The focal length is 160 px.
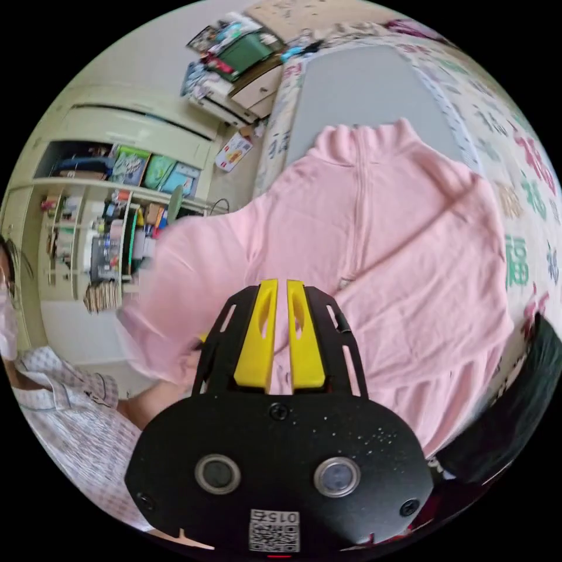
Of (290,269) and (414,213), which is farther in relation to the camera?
(290,269)

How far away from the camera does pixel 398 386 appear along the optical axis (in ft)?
0.77

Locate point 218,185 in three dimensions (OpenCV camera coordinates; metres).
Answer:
(-0.735, -1.129, 1.588)

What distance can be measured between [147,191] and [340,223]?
1880 millimetres

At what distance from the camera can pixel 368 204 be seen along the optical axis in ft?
0.90

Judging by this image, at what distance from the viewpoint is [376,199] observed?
0.26m

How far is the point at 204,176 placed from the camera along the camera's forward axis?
5.328 feet

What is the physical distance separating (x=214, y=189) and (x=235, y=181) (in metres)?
0.42

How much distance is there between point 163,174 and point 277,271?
1937 mm

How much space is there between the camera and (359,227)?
0.964 feet

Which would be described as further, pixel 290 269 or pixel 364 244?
pixel 290 269

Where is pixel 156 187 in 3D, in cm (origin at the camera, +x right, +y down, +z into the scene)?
(-139.6, -108.3, 129.7)

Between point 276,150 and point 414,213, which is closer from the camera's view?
point 414,213

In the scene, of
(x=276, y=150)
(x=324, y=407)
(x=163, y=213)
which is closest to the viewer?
(x=324, y=407)

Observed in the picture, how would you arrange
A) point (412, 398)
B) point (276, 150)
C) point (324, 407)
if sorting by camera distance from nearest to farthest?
point (324, 407), point (412, 398), point (276, 150)

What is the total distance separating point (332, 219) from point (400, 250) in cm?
15.6

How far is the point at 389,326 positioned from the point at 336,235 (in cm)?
21.1

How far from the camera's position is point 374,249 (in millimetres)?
278

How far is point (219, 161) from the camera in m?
1.29

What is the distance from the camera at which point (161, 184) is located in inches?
52.10

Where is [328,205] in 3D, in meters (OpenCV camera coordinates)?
(0.101, -0.179, 0.334)

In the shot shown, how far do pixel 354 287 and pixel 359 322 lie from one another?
0.07m

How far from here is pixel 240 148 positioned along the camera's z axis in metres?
1.23
